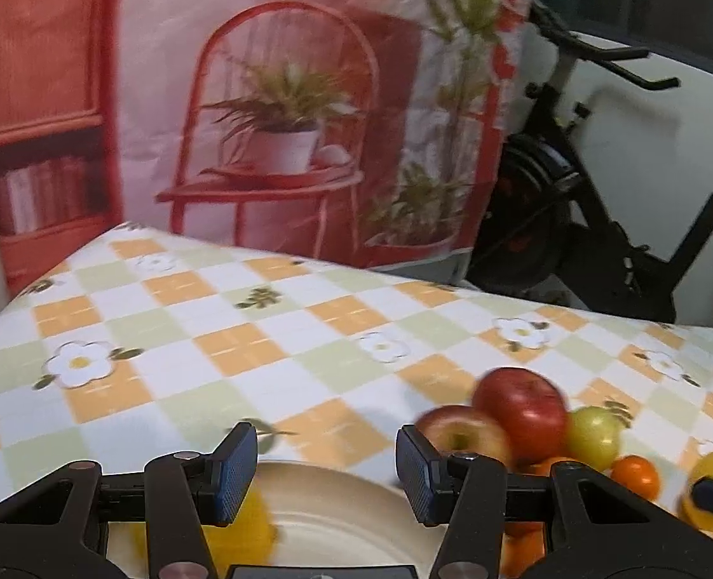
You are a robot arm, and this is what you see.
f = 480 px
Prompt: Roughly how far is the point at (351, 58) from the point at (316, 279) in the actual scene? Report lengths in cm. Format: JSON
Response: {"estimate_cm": 62.3}

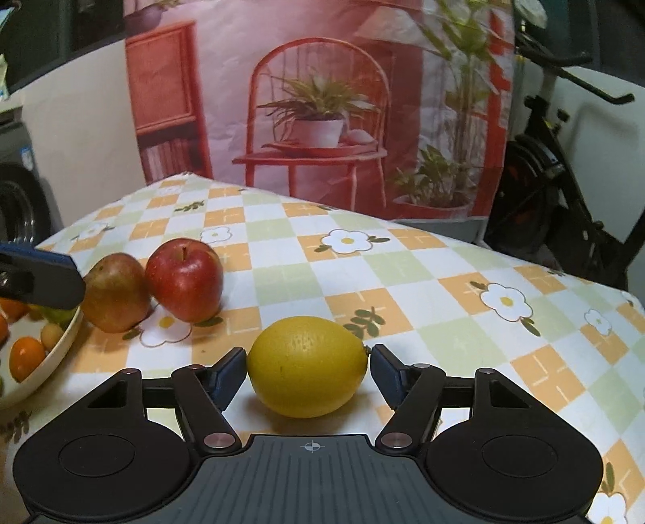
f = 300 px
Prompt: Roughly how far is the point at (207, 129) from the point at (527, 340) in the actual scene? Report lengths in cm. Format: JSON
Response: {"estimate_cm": 83.6}

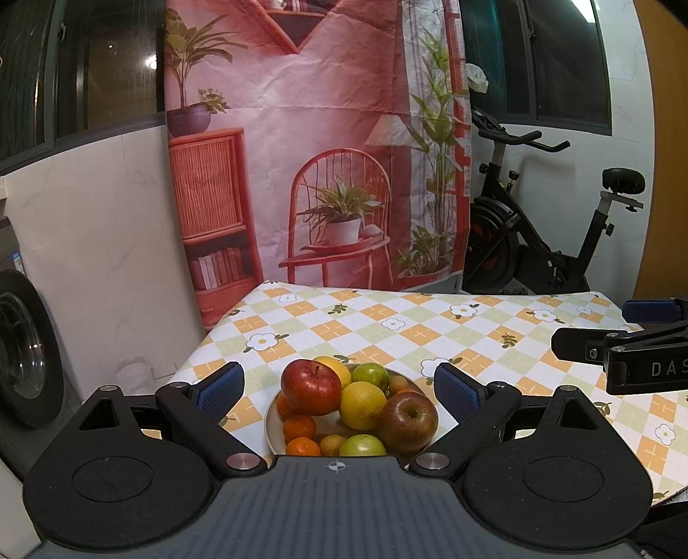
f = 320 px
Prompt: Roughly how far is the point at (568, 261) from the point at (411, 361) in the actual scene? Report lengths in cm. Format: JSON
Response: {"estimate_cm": 112.0}

